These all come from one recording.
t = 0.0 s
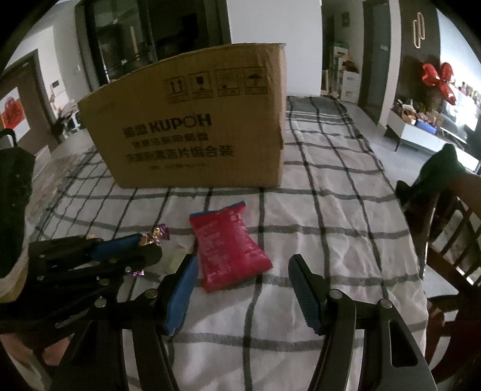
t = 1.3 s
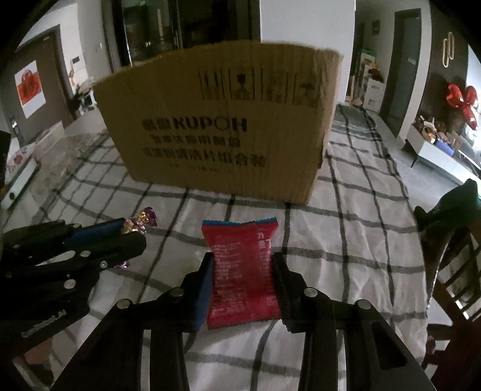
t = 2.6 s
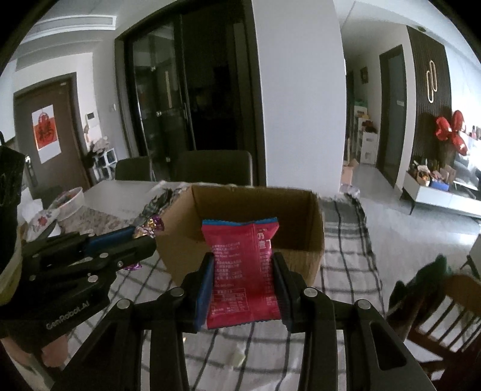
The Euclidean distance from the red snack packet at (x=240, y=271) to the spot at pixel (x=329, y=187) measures 141.5 cm.
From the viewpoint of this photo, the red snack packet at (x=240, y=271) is 10.4 cm away.
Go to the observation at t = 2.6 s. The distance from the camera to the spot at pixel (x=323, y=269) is 32.5 cm.
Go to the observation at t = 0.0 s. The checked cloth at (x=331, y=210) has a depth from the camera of 17.6 cm.
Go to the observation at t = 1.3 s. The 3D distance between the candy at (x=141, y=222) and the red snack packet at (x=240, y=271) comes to 8.2 cm.
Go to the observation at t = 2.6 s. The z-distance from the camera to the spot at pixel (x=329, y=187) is 133.4 cm.
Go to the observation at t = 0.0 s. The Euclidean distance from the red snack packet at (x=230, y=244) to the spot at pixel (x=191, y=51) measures 15.5 cm.
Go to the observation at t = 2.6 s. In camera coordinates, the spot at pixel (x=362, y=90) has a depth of 273.7 cm.
